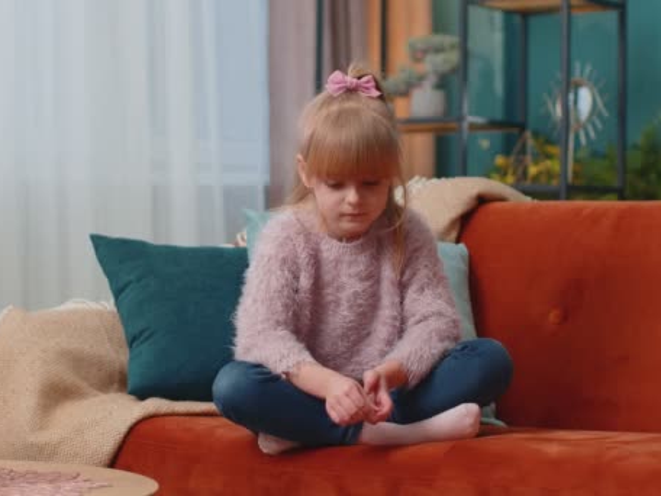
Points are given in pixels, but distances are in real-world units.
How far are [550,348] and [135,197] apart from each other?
1.61m

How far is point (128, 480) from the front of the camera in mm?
1785

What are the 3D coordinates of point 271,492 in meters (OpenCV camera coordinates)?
(-0.09, 0.37, 2.08)

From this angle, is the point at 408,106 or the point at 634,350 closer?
the point at 634,350

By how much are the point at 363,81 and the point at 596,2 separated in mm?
2186

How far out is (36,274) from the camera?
3.58 metres

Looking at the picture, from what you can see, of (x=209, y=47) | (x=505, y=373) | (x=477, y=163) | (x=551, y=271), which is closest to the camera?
(x=505, y=373)

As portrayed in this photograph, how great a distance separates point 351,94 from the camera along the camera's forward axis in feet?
7.27

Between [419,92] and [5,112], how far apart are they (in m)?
1.48

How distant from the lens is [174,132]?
12.8ft

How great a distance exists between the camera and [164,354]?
2446 mm

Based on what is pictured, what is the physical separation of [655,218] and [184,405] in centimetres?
90

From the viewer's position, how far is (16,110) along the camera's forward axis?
348 cm

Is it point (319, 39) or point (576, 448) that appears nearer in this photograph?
point (576, 448)

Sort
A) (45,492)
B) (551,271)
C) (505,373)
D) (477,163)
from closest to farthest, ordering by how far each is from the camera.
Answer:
(45,492)
(505,373)
(551,271)
(477,163)

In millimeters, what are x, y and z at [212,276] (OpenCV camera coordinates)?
(-219, 52, 2565)

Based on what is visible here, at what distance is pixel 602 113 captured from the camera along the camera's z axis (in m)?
4.51

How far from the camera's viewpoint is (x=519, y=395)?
8.29ft

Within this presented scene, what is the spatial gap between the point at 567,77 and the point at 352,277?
213cm

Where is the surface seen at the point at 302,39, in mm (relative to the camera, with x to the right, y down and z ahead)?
(-88, -644, 4300)

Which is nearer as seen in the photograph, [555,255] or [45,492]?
[45,492]

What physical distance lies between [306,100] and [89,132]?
2.84 ft

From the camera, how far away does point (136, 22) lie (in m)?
3.78
